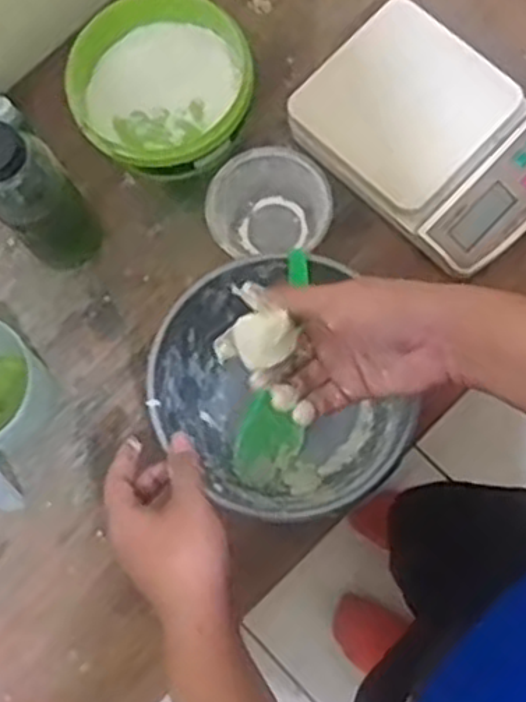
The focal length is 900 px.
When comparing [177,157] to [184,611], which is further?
[177,157]

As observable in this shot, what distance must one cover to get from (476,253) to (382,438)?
0.578 feet

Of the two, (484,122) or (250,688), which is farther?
(484,122)

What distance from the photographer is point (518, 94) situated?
0.761m

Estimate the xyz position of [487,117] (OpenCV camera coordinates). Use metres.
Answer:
(0.191, -0.198, 0.763)

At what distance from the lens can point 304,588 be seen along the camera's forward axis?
4.754 ft

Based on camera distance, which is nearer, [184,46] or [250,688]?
[250,688]

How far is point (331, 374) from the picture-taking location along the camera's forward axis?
610mm

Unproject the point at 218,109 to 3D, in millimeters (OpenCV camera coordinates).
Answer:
(-40, -218, 817)

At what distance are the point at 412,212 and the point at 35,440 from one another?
369 millimetres

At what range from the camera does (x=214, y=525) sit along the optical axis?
582 millimetres

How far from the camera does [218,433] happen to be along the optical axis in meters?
0.749

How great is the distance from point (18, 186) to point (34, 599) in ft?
1.063

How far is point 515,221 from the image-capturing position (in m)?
0.755

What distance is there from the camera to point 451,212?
75.4cm

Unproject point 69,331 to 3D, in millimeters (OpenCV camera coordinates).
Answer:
(-169, -17, 792)

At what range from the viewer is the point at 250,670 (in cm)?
53.7

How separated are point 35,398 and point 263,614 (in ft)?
2.559

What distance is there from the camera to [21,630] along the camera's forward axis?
2.362 feet

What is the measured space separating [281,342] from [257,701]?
0.709 ft

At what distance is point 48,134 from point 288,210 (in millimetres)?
236
